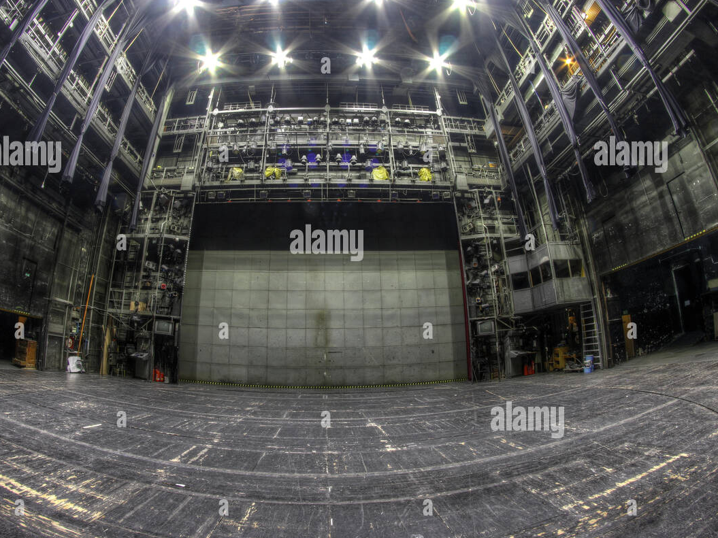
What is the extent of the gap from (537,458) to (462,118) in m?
18.8

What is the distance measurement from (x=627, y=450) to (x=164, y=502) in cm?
446

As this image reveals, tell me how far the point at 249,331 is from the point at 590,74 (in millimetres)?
17248

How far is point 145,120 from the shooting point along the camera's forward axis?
1419 cm

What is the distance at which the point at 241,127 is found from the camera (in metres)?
15.3

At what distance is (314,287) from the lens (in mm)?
14791

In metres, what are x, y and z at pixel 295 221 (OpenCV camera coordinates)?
(-3.70, -2.53, 15.20)

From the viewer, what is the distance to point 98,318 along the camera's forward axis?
12.2m

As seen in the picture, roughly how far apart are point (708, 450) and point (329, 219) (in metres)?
14.0

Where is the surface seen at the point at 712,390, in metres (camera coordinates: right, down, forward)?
(5.99, 2.12, 5.74)

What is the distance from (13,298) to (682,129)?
23.7m

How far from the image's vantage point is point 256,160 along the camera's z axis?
1477 centimetres

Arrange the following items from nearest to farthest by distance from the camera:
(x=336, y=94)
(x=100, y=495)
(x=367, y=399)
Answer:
(x=100, y=495)
(x=367, y=399)
(x=336, y=94)

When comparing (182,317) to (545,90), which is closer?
(182,317)

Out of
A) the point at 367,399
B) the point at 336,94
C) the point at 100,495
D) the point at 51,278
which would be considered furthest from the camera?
the point at 336,94

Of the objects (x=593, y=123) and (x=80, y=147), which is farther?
(x=593, y=123)

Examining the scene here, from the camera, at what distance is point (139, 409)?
4.95 meters

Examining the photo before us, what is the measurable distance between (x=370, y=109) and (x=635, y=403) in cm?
1642

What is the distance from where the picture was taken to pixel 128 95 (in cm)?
1303

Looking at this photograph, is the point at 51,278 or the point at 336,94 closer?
the point at 51,278

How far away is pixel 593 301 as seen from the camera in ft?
45.1

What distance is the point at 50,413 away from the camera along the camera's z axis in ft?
12.6

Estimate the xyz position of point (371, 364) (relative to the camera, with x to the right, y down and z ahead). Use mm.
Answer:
(393, 4762, 14182)
